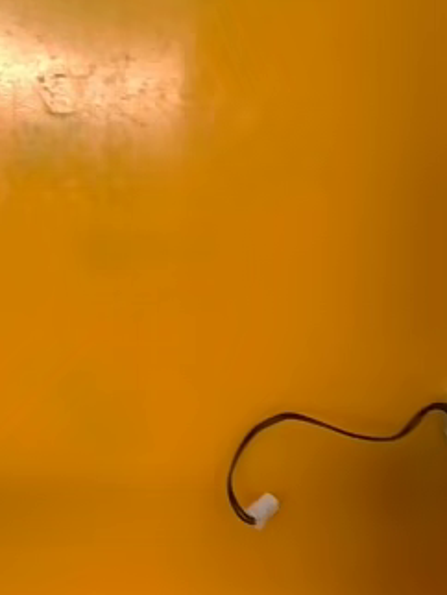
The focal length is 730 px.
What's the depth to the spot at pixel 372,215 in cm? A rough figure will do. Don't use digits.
Seventeen centimetres
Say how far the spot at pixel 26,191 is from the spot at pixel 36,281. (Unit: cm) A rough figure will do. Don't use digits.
Two centimetres
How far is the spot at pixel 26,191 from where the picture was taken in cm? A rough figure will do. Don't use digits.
Eighteen centimetres
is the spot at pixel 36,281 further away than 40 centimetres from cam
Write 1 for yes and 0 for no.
0
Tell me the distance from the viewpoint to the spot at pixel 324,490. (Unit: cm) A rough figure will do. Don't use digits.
Nineteen centimetres
